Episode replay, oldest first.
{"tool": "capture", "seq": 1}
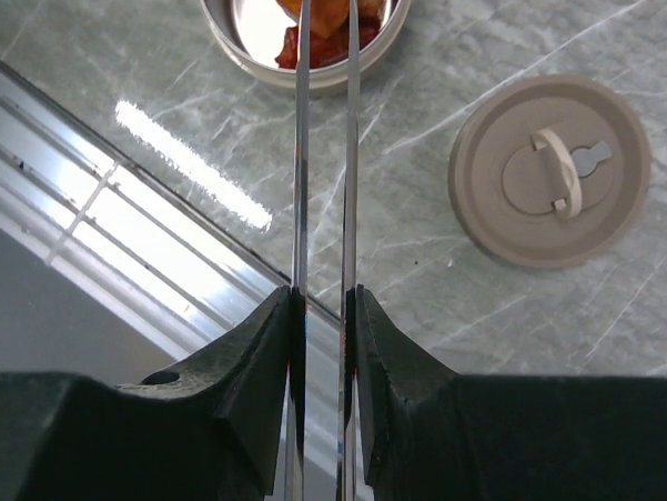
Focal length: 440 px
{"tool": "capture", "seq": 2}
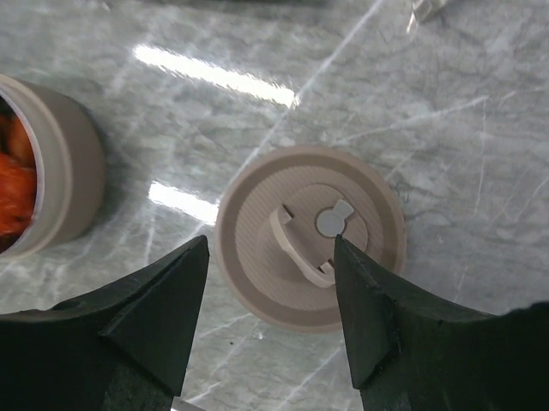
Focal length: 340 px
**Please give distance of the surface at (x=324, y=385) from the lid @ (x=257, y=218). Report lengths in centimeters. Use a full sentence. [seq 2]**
The 3D distance between the surface at (x=324, y=385) and the lid @ (x=257, y=218) comes to 13 centimeters.

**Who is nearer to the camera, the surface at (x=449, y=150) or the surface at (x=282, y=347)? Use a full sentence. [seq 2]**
From the camera's viewpoint, the closer of the surface at (x=449, y=150) and the surface at (x=282, y=347) is the surface at (x=449, y=150).

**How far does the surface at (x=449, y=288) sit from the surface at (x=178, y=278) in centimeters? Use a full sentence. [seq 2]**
Measured point to point, the surface at (x=178, y=278) and the surface at (x=449, y=288) are 17 centimeters apart.

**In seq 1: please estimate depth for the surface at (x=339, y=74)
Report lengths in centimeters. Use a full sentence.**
The z-distance from the camera to the surface at (x=339, y=74) is 23 centimeters.

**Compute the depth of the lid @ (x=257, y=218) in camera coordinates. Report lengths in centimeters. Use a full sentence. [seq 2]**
The camera sees the lid @ (x=257, y=218) at a depth of 21 centimeters.

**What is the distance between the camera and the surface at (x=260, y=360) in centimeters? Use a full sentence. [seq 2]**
The camera depth at the surface at (x=260, y=360) is 24 centimeters.

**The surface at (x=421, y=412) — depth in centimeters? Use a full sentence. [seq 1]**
From the lens, the surface at (x=421, y=412) is about 4 centimeters away.

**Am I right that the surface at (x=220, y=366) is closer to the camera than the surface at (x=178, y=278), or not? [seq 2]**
No

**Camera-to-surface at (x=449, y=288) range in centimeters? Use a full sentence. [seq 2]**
The distance from the camera to the surface at (x=449, y=288) is 21 centimeters.

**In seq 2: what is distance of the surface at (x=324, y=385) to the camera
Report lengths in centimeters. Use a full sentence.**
The depth of the surface at (x=324, y=385) is 23 centimeters.

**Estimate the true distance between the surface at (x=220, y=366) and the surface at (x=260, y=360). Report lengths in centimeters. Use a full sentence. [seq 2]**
The surface at (x=260, y=360) lies at a distance from the surface at (x=220, y=366) of about 3 centimeters.

